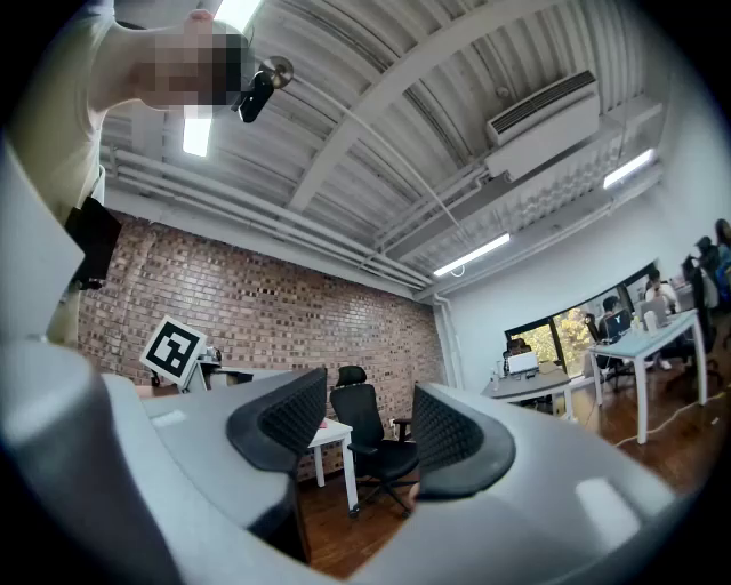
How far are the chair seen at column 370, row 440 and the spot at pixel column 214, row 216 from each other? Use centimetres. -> 257 centimetres
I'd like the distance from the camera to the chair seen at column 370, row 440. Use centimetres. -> 111 centimetres
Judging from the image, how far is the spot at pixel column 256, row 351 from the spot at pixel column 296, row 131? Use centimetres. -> 189 centimetres
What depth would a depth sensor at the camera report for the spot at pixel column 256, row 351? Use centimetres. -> 126 centimetres
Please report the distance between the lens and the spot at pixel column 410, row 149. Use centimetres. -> 132 centimetres
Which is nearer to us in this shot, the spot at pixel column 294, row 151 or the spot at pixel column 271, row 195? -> the spot at pixel column 294, row 151
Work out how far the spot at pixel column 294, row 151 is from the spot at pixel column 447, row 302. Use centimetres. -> 340 centimetres
